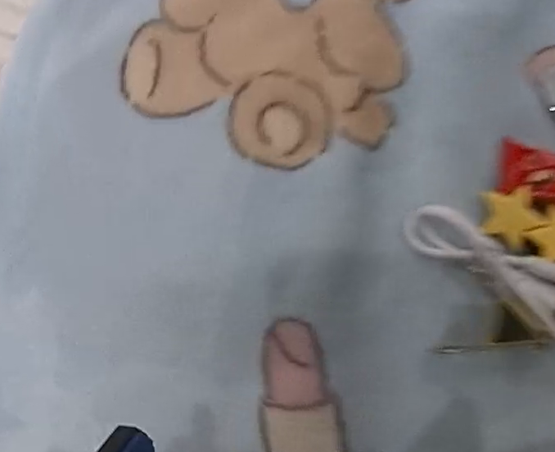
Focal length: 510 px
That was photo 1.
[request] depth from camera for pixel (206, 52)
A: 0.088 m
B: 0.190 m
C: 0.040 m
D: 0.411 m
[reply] B
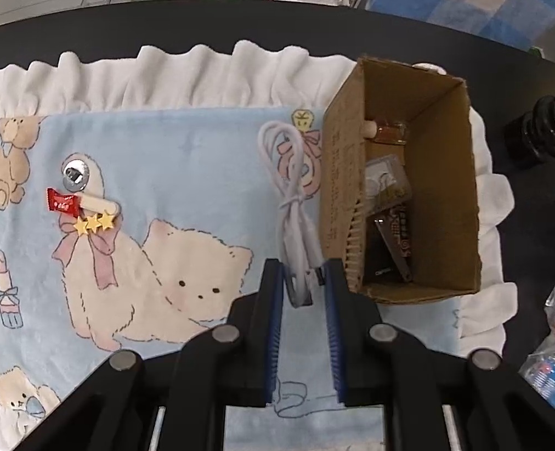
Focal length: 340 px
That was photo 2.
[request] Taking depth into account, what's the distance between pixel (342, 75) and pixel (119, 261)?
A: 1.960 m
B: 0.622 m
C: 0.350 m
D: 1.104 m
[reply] C
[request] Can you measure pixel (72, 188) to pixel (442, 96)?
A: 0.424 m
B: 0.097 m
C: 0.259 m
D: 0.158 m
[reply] A
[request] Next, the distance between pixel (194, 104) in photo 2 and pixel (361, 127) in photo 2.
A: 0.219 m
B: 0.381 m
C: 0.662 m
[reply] A
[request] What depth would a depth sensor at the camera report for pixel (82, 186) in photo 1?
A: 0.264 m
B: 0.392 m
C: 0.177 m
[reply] C
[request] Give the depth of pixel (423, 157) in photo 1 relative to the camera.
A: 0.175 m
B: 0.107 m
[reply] A
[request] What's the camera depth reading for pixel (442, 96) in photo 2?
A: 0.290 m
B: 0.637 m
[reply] A
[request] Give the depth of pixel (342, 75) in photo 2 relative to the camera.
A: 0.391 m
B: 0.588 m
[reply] A
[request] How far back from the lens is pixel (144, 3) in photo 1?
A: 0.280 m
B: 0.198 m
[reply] B
